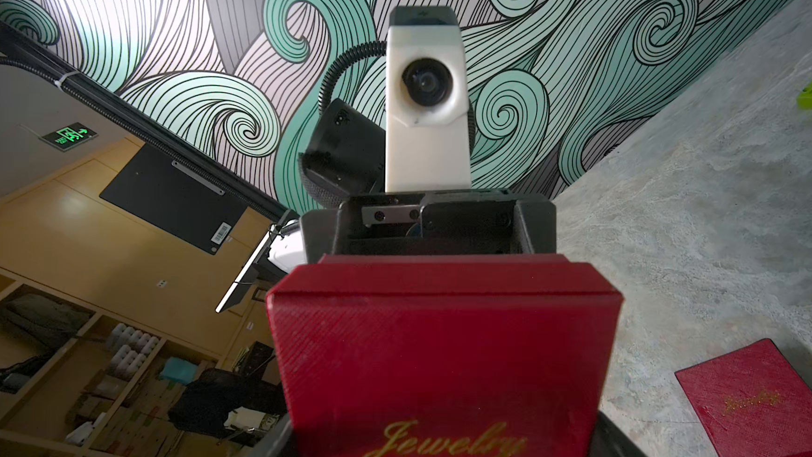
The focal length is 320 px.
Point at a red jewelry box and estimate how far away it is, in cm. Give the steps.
Pixel: (443, 359)
Endpoints: (285, 394), (599, 394)
Apparent size = 599 - 285 = 314 px
Physical size ≈ 7.1 cm
Distance from the camera = focal length · physical size / apparent size = 320 · 7.1 / 314 = 7.2 cm
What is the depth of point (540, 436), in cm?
7.5
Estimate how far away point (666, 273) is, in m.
0.426
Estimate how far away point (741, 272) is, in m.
0.366
